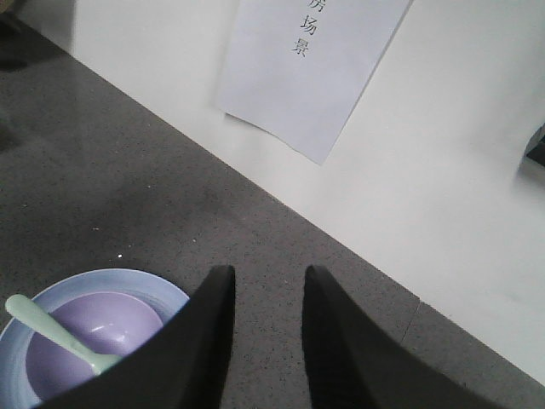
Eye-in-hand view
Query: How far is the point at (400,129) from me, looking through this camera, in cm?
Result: 58.9 cm
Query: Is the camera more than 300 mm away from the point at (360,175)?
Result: yes
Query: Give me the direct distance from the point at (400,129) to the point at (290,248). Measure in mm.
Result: 250 mm
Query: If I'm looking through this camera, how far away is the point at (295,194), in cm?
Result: 74.0 cm
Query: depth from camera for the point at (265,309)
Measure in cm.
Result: 58.1 cm
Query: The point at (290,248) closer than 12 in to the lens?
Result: no
